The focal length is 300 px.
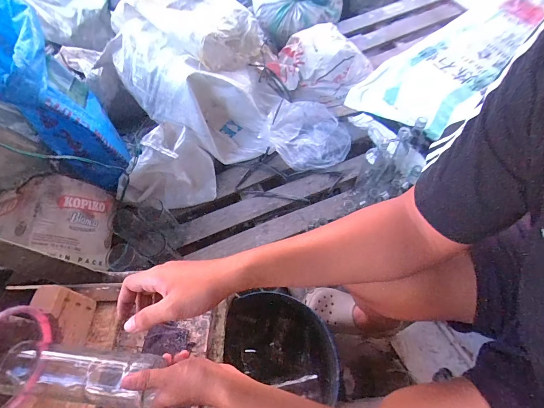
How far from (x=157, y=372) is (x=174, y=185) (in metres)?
0.714

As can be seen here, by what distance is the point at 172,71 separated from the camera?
3.265 feet

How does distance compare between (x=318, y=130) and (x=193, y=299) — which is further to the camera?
(x=318, y=130)

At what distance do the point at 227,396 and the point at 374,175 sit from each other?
75.3 centimetres

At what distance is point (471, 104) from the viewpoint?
2.609ft

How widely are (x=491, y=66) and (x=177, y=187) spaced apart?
995 mm

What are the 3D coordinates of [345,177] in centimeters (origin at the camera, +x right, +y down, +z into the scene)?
(26.5, -9.6, 108.2)

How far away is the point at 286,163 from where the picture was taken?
110.8 cm

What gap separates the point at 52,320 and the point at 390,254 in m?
0.521

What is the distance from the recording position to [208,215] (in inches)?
40.84

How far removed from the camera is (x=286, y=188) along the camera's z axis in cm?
107.5

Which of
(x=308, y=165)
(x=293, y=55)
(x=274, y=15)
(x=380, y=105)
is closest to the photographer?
(x=380, y=105)

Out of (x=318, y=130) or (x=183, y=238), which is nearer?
(x=183, y=238)

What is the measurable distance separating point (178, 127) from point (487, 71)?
3.138ft

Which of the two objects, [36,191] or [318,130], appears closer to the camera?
[36,191]

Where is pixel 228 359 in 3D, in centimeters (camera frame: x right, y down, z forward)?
(-10.0, 35.4, 68.2)

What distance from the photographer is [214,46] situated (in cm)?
103.1

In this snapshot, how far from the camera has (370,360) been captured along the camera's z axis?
893mm

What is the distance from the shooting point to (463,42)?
2.850 ft

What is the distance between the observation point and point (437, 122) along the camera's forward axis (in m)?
0.845

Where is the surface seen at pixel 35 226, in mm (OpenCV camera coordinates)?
(-611, 59, 774)

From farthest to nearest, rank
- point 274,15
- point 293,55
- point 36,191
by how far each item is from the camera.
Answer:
1. point 274,15
2. point 293,55
3. point 36,191

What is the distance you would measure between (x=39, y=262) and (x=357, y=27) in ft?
4.928
